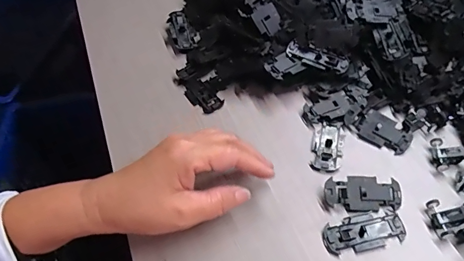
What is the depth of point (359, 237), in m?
0.33
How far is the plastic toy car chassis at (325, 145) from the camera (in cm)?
38.8
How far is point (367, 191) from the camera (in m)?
0.34
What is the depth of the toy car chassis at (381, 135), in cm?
39.0
